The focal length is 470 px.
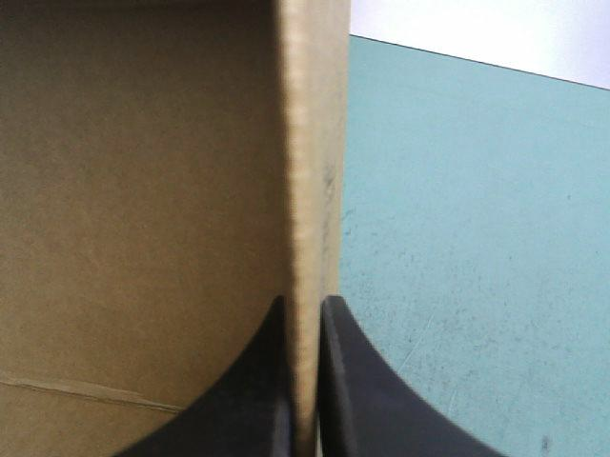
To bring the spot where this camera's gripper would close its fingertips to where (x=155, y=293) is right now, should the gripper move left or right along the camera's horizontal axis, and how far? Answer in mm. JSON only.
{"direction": "left", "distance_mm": 62}

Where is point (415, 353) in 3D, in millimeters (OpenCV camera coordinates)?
(89, 118, 379)

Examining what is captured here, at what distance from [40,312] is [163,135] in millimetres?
97

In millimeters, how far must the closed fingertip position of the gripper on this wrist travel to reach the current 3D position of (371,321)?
279

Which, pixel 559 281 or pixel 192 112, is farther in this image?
pixel 559 281

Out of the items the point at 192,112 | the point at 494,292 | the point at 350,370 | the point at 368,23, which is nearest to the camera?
the point at 350,370

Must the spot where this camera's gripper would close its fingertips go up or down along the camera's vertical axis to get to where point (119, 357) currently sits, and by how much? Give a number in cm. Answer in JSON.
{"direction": "down", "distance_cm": 3.3}

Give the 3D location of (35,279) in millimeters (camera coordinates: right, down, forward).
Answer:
(-113, 31, 200)

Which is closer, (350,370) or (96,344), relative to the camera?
(350,370)

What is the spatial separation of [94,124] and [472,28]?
458 millimetres

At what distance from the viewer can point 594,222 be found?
42.8 cm

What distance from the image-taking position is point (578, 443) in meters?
0.352

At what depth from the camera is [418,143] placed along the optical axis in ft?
1.520

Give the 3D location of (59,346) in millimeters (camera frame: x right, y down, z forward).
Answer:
(-106, 61, 207)

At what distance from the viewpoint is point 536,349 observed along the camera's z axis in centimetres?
38.0

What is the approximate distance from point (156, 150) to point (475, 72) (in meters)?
0.417

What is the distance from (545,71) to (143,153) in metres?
0.469

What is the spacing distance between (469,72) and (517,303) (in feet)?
0.810

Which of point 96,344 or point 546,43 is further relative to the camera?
point 546,43

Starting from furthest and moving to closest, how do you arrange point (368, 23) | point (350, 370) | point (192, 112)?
point (368, 23) → point (192, 112) → point (350, 370)

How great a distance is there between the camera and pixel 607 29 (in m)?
0.509

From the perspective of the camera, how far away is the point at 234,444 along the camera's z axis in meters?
0.061

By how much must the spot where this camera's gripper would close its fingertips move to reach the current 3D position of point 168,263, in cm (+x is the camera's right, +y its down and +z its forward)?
(-5.6, -0.9, 6.9)

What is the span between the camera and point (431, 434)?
6.5 centimetres

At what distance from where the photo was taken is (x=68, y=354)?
207 mm

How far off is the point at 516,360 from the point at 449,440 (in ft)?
1.176

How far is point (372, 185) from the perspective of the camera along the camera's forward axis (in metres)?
0.443
